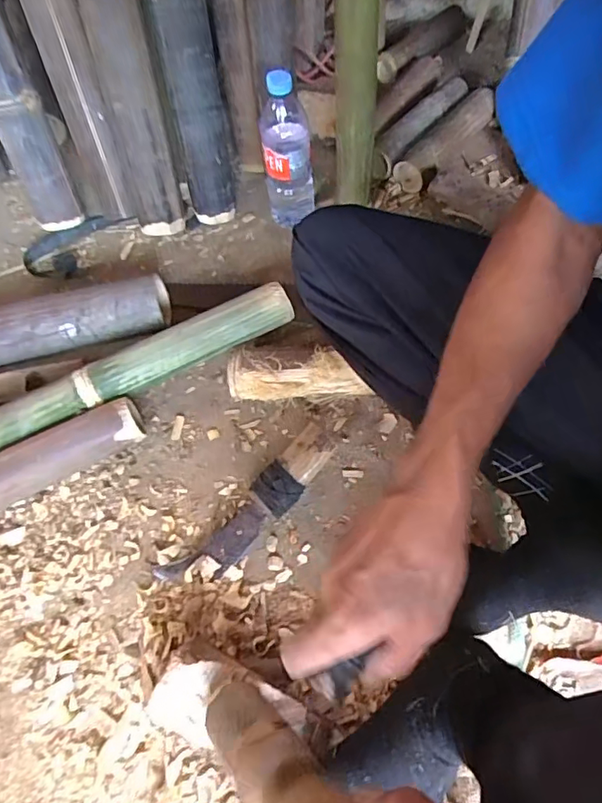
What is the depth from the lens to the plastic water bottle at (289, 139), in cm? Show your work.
Edges: (275, 68), (296, 223)
Actual size across the line of sight ≈ 23.0 cm
Size in pixels = √((296 − 275)² + (223 − 68)²) = 156 px
Focal length ≈ 510 px
Distance = focal length × actual size ÷ size in pixels = 510 × 23.0 ÷ 156 = 75.2 cm
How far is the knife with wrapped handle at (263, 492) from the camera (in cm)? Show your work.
Edges: (175, 581), (333, 433)
Actual size across the line of sight ≈ 24.5 cm
Size in pixels = √((333 − 175)² + (581 − 433)²) = 216 px
Distance = focal length × actual size ÷ size in pixels = 510 × 24.5 ÷ 216 = 57.8 cm
